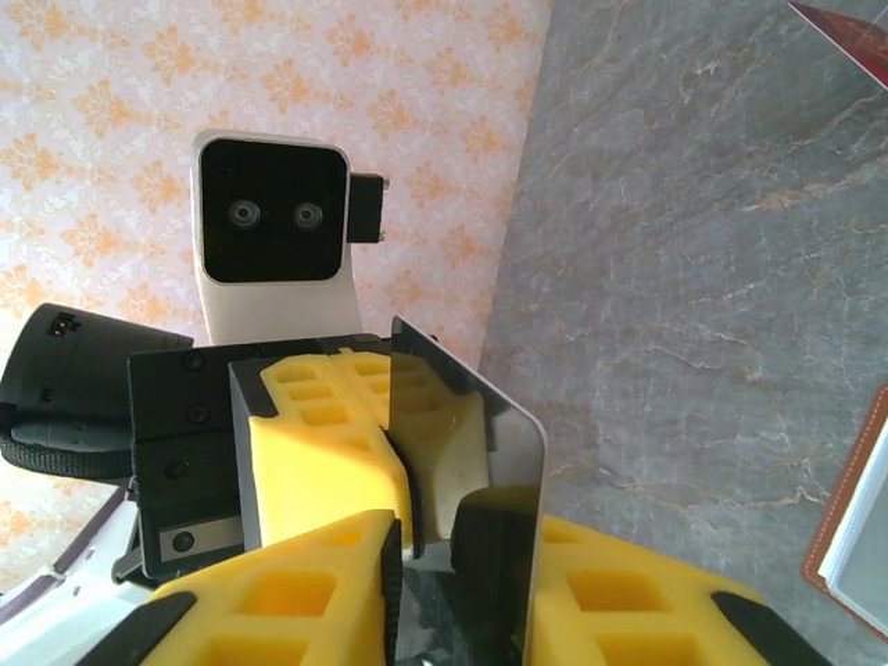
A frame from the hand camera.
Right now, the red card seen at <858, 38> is 30 cm from the gripper tips.
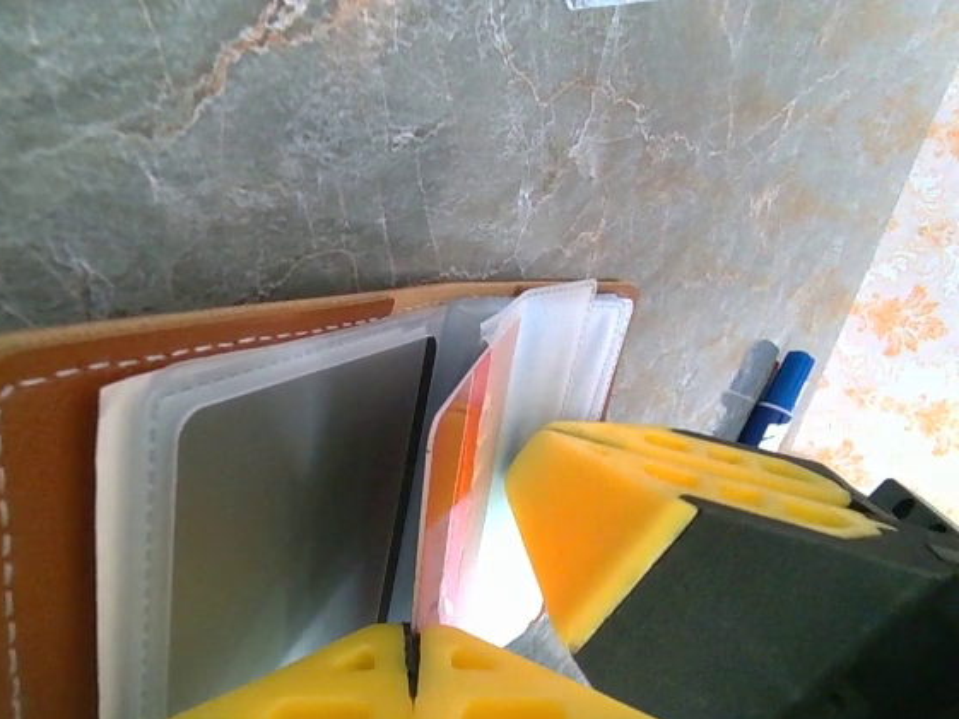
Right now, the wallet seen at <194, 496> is 4 cm from the gripper tips.
